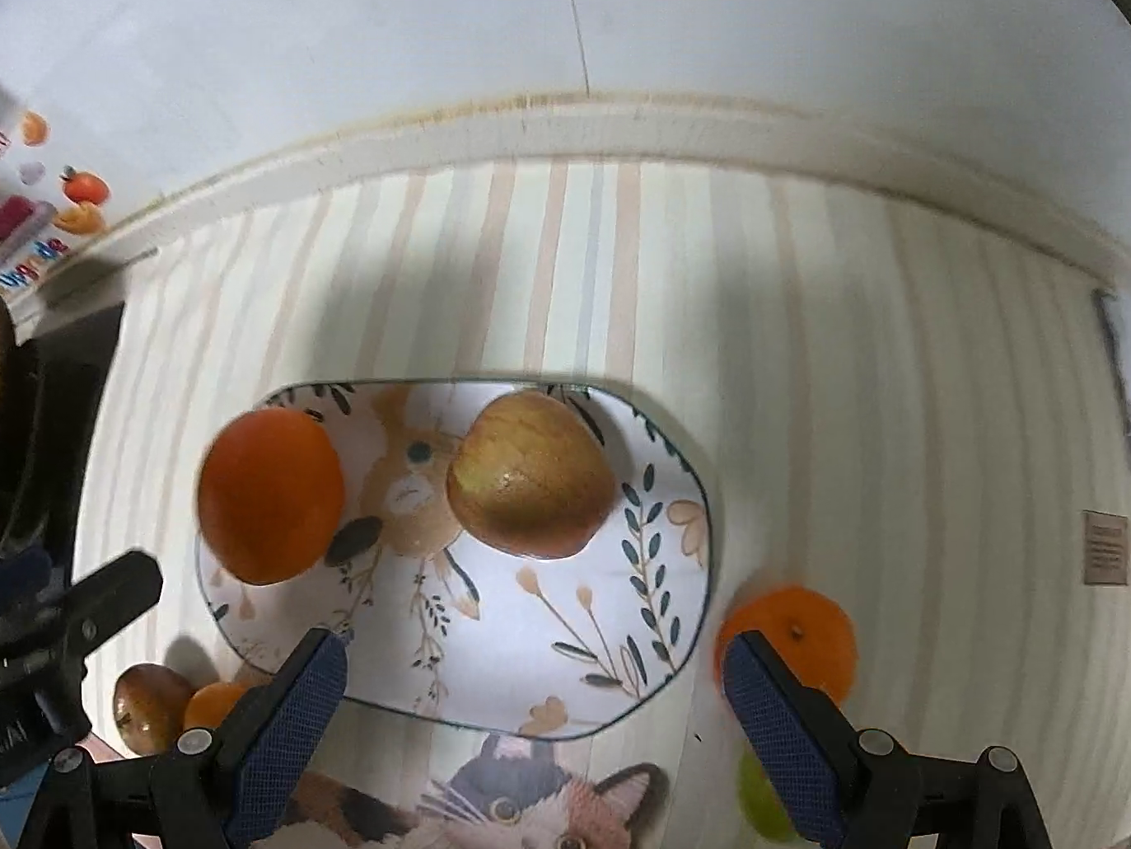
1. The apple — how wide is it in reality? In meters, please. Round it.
The apple: about 0.06 m.
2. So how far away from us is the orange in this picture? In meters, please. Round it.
It's 0.17 m away.
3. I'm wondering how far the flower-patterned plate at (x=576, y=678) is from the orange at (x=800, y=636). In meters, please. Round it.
About 0.10 m apart.
